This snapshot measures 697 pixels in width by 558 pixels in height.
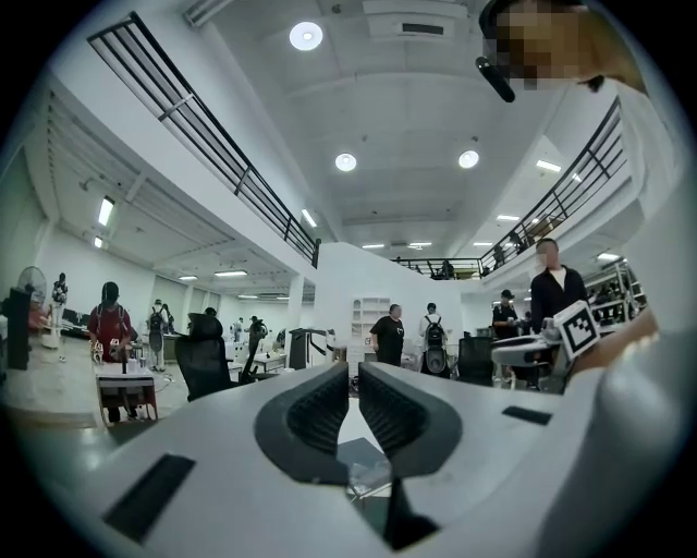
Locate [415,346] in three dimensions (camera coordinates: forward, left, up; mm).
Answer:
(3609, -1555, -1574)

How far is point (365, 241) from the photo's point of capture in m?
8.60

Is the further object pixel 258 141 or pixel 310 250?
pixel 310 250

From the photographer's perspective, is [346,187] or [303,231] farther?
[346,187]

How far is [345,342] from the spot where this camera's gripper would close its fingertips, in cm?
402.4

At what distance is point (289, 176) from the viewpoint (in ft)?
12.13

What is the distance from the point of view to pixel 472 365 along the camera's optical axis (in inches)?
68.82

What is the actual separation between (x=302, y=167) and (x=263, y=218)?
2.04 metres

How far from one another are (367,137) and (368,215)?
328.1 cm

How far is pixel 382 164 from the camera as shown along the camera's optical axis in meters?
4.44

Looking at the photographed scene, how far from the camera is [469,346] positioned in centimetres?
189.4

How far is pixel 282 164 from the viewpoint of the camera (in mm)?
3367

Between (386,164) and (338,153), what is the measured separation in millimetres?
1505

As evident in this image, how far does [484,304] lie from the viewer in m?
5.54

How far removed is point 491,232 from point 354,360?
8.25m

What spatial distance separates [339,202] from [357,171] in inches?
61.66

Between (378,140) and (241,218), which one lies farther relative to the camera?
(378,140)

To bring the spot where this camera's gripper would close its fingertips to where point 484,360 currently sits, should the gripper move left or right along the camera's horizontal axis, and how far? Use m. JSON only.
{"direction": "right", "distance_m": 1.730}

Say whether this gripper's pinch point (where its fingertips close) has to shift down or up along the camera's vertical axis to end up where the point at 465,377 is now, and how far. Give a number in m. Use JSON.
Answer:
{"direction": "down", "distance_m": 1.267}

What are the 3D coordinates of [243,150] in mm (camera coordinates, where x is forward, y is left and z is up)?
(2168, 1907, 2312)

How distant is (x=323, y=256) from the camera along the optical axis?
4.87 m

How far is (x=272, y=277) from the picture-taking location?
4522 mm

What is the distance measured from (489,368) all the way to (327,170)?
617.6cm

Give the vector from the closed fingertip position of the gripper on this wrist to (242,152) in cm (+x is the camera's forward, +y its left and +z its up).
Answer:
(188.8, 178.2, 216.5)

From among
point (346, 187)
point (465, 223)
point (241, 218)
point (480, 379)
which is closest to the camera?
point (480, 379)

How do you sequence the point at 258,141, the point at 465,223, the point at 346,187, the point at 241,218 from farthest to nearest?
the point at 465,223, the point at 346,187, the point at 258,141, the point at 241,218

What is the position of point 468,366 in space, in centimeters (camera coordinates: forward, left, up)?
(177.4, -159.6, -116.8)
